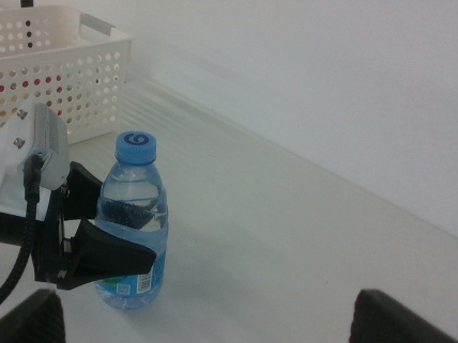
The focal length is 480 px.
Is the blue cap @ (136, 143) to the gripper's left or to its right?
left
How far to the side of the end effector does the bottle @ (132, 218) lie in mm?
48 millimetres left
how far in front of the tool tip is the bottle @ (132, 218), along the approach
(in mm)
243 millimetres
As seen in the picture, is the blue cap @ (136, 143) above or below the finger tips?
above
